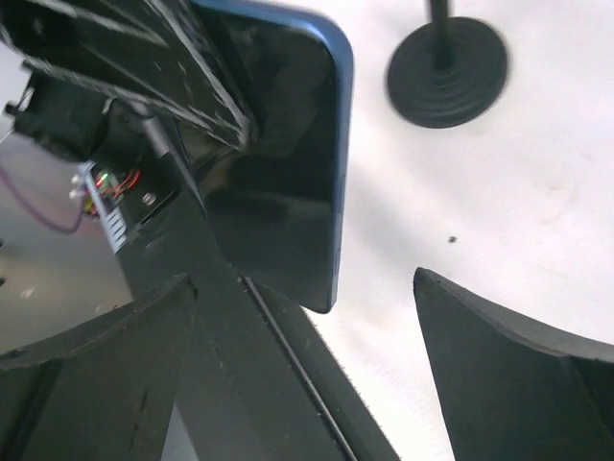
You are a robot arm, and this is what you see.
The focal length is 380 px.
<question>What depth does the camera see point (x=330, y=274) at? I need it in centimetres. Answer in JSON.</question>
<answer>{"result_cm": 16.0}</answer>
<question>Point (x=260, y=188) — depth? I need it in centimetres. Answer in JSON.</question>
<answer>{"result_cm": 14.3}</answer>
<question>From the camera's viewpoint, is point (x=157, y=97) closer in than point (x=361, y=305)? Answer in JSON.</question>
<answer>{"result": true}</answer>
